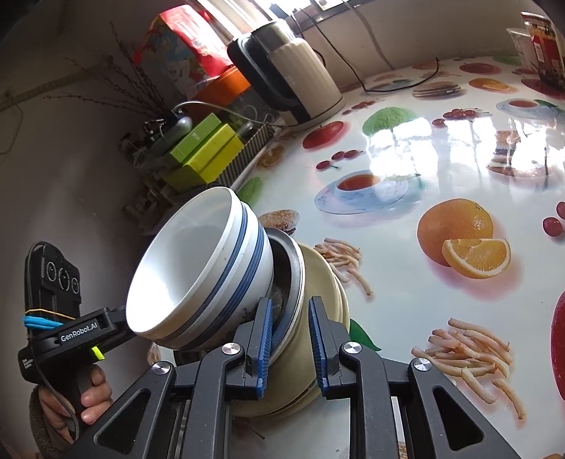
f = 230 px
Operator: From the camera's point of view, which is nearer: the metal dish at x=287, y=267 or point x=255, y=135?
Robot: the metal dish at x=287, y=267
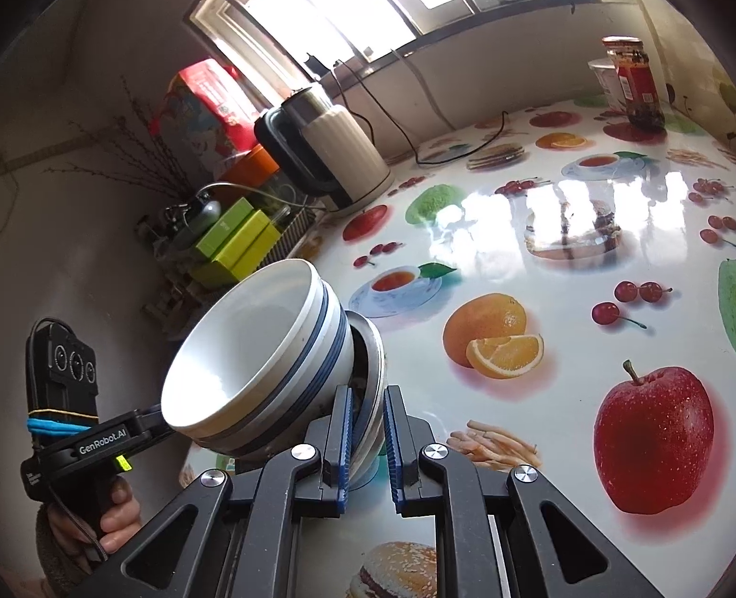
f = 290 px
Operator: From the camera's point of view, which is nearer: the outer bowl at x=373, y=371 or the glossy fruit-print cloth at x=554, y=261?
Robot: the outer bowl
